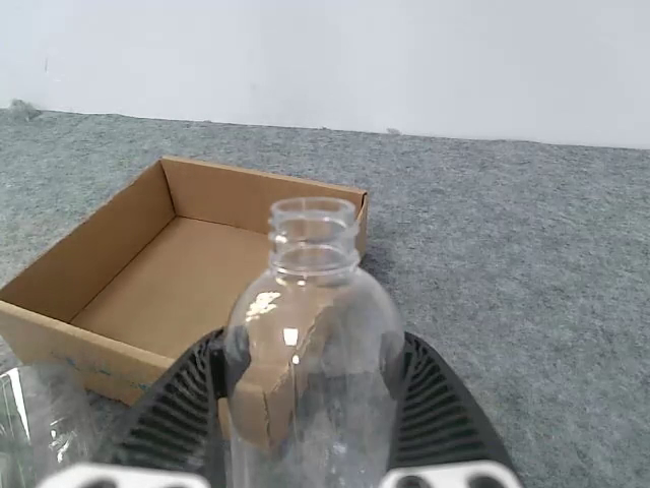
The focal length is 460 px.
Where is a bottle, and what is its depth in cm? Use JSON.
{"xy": [315, 332], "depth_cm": 10.1}
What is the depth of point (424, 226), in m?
0.340
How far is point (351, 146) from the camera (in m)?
0.430
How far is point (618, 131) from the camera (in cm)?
41.3
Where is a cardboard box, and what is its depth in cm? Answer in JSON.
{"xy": [149, 275], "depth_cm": 30.7}
